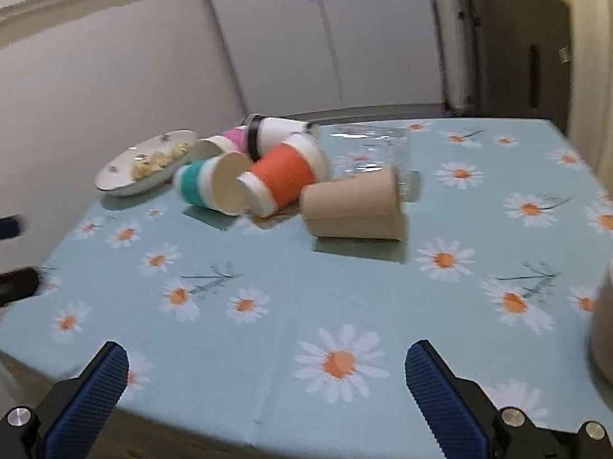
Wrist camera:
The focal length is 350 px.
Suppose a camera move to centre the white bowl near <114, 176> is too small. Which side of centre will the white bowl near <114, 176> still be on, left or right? Left.
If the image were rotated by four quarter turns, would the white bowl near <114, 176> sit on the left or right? Left.
